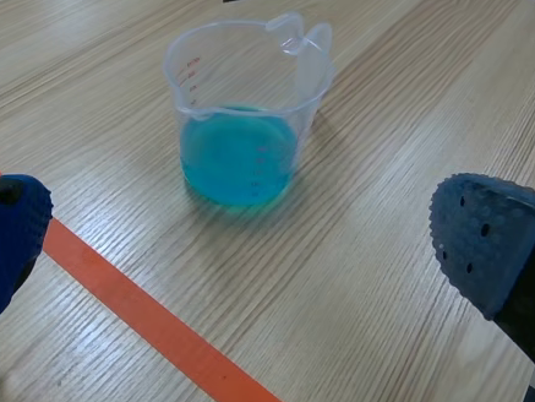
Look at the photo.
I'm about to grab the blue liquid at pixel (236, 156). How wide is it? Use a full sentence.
A grasp on the blue liquid at pixel (236, 156) requires a jaw opening of about 6.8 cm.
